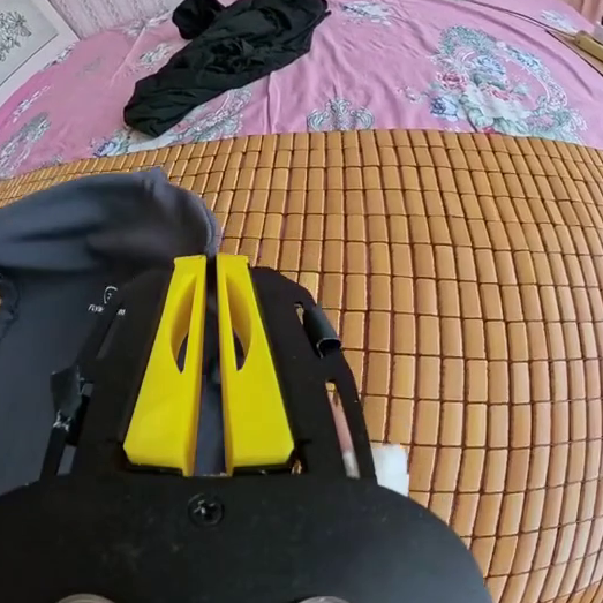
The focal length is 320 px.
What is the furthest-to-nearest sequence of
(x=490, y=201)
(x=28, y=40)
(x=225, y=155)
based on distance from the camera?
(x=28, y=40), (x=225, y=155), (x=490, y=201)

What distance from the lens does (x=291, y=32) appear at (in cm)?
50.1

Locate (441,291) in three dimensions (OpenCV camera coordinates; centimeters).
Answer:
(12.5, -0.6, 28.2)

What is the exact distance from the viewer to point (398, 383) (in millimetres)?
254

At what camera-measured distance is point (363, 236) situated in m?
0.310

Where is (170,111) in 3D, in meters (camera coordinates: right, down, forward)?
(-0.194, -0.300, 0.418)

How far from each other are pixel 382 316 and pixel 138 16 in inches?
55.47

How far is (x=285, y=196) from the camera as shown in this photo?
0.344 m

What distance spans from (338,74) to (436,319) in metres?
0.408

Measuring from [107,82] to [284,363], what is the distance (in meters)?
0.880

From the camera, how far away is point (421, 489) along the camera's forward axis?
0.220 meters

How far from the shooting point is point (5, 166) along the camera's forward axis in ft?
1.646

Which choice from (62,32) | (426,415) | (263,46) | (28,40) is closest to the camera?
(426,415)

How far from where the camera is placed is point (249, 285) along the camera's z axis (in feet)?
0.326

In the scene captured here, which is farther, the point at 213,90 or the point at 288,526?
the point at 213,90

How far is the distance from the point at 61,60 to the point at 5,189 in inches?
33.26

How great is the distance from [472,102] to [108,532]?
1.779ft

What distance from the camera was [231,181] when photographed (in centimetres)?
35.9

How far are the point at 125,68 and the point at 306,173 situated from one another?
67.4 cm

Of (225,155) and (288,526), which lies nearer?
(288,526)

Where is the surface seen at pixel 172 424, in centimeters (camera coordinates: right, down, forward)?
(-2.6, 2.7, 6.3)

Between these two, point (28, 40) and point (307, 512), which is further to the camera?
point (28, 40)

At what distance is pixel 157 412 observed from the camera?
0.064 m
